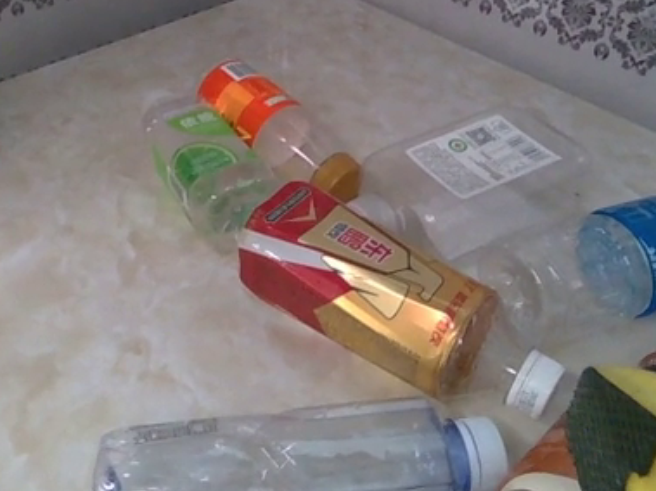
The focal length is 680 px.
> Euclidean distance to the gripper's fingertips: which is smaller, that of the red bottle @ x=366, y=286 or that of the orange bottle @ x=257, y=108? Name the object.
the red bottle
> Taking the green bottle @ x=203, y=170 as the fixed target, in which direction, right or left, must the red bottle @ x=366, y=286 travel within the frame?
left
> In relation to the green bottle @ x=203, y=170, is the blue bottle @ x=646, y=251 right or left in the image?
right
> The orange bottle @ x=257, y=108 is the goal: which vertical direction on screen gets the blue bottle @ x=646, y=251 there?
up
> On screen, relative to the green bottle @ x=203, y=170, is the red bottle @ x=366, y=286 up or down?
down
